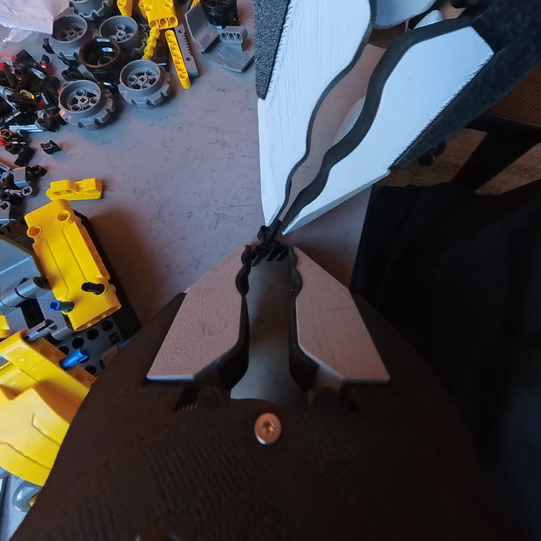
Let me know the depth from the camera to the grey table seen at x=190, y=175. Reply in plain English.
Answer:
Approximately 17 cm.
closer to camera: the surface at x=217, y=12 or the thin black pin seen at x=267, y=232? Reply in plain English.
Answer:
The thin black pin seen at x=267, y=232, it seems.
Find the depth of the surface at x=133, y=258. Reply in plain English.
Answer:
About 15 cm.
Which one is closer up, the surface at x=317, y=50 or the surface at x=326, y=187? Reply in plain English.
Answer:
The surface at x=317, y=50 is closest.
